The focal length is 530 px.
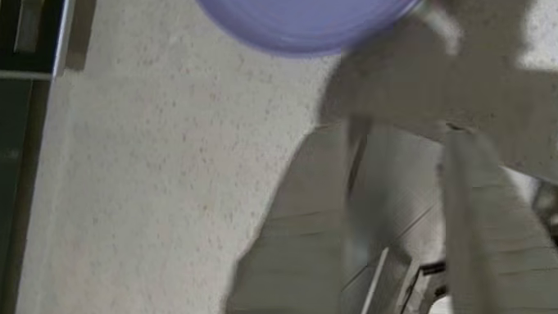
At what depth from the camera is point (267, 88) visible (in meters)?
0.377

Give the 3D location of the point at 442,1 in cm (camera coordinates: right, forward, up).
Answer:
(10.2, 32.1, 9.7)

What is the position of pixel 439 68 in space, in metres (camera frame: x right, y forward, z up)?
(0.101, 0.326, 0.056)

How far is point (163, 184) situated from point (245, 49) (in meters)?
0.126

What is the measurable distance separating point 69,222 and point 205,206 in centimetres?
14.2

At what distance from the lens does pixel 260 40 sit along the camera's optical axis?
14.09 inches

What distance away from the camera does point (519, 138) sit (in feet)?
1.009

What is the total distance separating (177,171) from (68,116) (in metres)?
0.116

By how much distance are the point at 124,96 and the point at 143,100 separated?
18 millimetres

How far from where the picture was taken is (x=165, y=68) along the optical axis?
0.416 m

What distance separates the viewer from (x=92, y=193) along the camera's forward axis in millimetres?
464

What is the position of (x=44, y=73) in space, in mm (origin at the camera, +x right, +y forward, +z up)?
(-168, 410, 61)

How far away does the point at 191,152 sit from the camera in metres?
0.412

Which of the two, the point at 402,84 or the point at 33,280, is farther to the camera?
the point at 33,280

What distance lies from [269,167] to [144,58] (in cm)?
13.3

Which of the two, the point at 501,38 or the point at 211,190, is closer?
the point at 501,38

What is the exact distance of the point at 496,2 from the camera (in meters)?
0.307

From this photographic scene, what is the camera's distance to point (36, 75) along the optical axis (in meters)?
0.406

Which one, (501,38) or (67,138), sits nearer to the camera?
(501,38)

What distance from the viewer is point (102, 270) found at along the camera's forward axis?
467mm

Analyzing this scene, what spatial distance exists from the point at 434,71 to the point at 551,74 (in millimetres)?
69
